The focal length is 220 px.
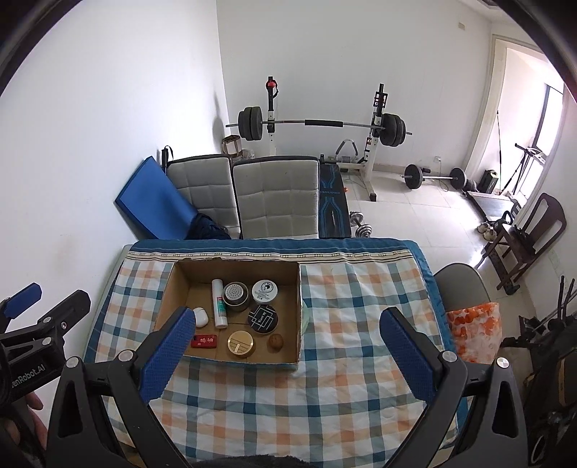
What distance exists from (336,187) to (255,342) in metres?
1.604

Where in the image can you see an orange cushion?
(472, 324)

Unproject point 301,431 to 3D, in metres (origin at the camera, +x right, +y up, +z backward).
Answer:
(0.031, -0.405, -0.353)

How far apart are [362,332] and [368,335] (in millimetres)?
16

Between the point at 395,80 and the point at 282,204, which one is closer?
the point at 282,204

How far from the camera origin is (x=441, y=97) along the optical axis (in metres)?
1.544

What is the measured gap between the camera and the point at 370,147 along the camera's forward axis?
191.2 centimetres

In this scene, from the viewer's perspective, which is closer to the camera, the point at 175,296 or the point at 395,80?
the point at 175,296

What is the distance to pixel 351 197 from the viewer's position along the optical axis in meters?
2.031

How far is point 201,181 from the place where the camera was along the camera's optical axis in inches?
41.04

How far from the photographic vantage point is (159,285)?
603mm

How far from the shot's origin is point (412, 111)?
1.761m

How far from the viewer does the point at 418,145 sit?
2.051 metres

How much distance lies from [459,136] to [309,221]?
2.414m

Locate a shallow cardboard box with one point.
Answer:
(298,306)

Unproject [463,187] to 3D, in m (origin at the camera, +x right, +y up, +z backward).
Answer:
(2.245, 0.727, -2.100)

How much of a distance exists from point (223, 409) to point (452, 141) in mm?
3083

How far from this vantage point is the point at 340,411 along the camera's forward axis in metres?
0.380
